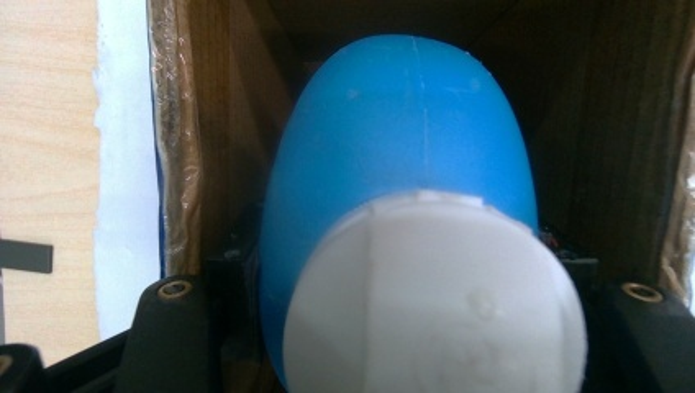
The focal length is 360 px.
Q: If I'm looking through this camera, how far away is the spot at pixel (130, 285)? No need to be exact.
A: 0.24 m
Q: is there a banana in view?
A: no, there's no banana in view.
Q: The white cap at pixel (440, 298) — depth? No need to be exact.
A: 0.05 m
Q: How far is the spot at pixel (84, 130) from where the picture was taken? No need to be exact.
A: 0.24 m
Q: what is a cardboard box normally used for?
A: storing or shipping things
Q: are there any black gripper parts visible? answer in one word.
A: yes
